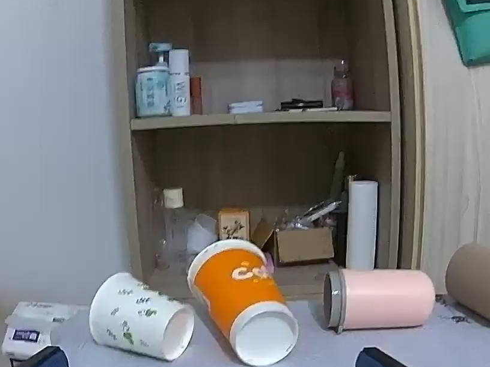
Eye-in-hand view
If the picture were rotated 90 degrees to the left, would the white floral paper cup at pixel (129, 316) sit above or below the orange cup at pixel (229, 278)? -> below
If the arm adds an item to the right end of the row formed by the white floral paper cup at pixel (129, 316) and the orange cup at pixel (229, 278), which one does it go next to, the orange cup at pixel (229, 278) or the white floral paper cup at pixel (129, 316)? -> the orange cup
